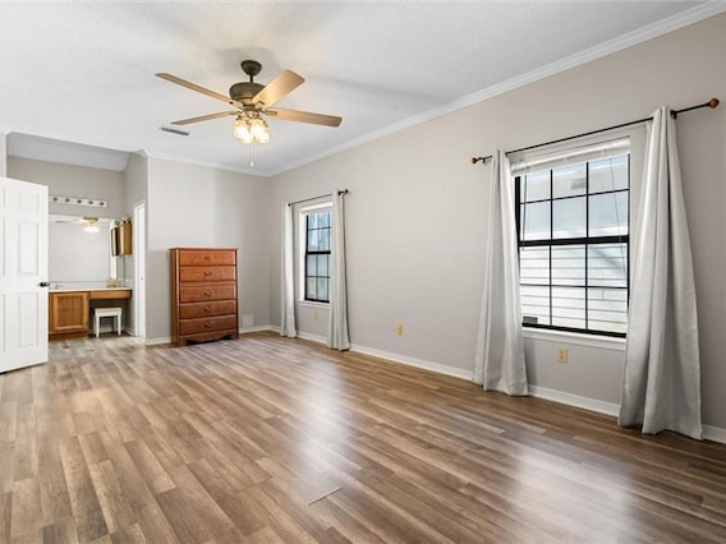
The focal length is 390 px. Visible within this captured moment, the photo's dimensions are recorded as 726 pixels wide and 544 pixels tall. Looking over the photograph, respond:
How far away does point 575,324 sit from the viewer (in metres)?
3.25

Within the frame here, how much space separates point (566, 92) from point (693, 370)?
2.24 meters

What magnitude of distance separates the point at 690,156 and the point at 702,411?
1675mm

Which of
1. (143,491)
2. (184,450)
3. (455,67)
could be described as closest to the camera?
(143,491)

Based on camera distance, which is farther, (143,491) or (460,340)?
(460,340)

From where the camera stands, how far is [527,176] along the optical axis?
3.55 meters

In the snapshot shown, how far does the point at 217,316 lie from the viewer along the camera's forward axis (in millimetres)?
5770

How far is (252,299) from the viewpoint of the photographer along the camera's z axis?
6.62 m

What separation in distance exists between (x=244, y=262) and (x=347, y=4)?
482 centimetres

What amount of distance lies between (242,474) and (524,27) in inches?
132

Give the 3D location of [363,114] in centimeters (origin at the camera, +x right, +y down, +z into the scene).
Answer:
(0, -171, 418)

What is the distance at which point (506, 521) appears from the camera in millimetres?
1705

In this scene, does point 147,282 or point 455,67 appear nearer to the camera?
point 455,67

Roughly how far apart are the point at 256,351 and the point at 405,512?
12.0 feet

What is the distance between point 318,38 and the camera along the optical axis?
109 inches

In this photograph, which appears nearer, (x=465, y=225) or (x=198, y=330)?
(x=465, y=225)

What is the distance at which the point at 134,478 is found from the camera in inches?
80.3

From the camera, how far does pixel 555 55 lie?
3036 millimetres

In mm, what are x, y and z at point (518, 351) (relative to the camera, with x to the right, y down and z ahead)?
(1338, 690, 3338)

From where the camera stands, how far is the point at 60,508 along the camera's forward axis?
70.0 inches

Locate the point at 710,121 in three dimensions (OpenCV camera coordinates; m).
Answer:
(2.23, -0.97, 2.50)

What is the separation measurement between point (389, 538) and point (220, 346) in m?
4.34

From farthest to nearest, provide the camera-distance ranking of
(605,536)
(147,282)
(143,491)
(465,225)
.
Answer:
(147,282) → (465,225) → (143,491) → (605,536)
